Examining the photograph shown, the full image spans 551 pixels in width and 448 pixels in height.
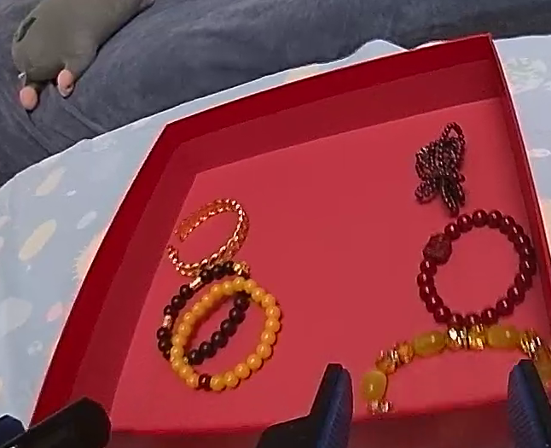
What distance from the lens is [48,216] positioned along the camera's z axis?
1.729 feet

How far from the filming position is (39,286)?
0.43 metres

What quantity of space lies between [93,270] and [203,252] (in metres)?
0.07

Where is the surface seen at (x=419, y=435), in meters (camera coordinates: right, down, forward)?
(0.044, 0.069, 0.158)

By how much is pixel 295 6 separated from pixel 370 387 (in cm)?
79.2

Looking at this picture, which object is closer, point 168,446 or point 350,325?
point 168,446

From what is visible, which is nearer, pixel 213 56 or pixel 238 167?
pixel 238 167

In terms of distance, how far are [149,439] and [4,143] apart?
1.21 m

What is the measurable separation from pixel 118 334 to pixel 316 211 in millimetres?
140

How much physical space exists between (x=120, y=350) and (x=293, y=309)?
0.369 ft

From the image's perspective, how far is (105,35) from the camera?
118.0cm

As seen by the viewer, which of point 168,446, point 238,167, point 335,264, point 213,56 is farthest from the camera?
point 213,56

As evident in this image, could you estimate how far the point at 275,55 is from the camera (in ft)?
2.94

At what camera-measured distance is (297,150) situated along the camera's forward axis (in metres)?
0.37

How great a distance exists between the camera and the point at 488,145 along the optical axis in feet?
0.95

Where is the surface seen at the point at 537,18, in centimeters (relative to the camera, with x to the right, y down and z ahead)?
(21.3, -18.1, 38.8)

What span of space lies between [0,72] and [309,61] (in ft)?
2.68

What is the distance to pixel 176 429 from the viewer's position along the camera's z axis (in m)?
0.19

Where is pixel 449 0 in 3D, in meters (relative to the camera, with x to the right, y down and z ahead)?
(0.258, -0.361, 0.758)

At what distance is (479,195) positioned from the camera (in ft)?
0.87

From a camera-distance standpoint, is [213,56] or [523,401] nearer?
[523,401]

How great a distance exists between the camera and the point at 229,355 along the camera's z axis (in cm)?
26.9

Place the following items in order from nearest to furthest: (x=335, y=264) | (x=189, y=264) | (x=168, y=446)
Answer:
(x=168, y=446) → (x=335, y=264) → (x=189, y=264)
